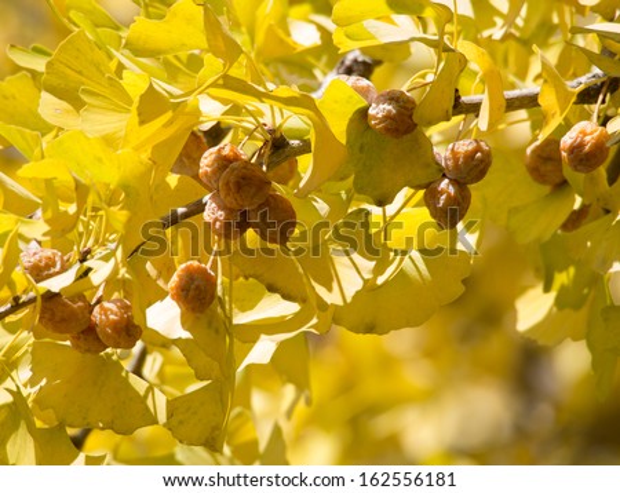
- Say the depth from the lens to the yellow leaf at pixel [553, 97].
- 80 centimetres
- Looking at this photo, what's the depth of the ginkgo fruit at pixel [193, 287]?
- 79 centimetres
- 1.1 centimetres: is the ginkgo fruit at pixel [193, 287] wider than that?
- yes
